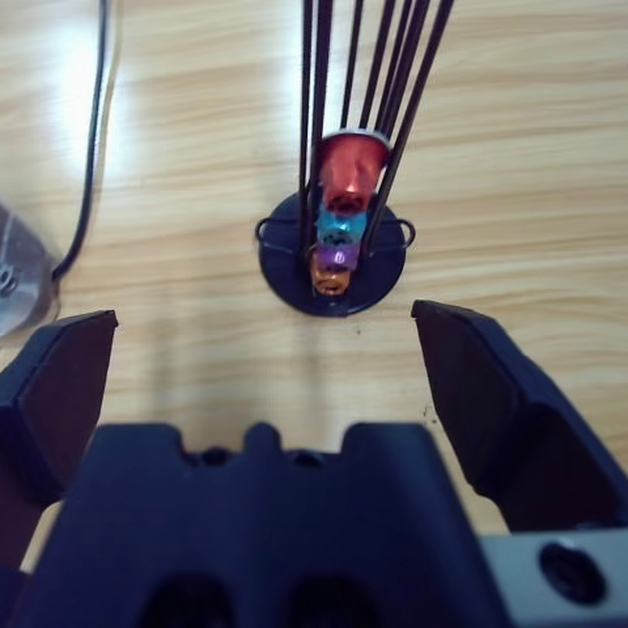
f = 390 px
(1) How wide should I open the fingers to get around the red capsule at <352, 156> (mm)? Digits only.
Solution: 25
(2) What's the camera's distance to the red capsule at <352, 156> (mm)? Digits only.
Solution: 164
